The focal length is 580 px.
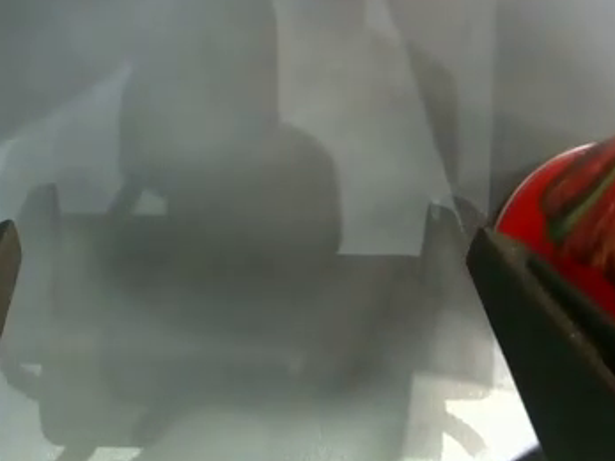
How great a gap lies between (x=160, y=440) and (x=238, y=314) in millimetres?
36

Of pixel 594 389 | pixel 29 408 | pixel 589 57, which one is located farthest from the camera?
pixel 589 57

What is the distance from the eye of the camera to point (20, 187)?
0.462 feet

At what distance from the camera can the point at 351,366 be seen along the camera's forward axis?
0.14 m

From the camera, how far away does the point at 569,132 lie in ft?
0.52

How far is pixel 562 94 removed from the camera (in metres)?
0.16

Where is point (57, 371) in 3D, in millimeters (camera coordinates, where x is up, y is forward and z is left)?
(-35, 135, 62)

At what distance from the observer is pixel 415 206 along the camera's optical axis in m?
0.15

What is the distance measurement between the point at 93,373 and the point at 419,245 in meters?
0.09

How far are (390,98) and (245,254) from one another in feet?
0.18

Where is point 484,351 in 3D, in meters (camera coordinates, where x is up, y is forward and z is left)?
(-0.030, 0.148, -0.042)

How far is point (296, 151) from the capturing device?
0.492ft

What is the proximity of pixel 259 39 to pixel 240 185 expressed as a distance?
1.51 inches

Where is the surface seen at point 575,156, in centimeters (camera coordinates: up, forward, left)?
(1.6, 14.2, -5.8)

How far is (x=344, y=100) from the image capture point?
0.15m

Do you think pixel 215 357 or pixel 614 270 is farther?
pixel 215 357

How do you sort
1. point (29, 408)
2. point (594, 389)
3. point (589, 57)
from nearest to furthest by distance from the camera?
point (594, 389) < point (29, 408) < point (589, 57)

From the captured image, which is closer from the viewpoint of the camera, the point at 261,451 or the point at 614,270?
the point at 614,270

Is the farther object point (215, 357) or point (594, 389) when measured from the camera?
point (215, 357)

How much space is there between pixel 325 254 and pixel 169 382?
50mm

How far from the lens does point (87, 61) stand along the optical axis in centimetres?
14.8

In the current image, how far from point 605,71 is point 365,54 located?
0.06 m

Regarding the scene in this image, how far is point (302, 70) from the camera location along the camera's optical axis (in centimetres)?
15.3
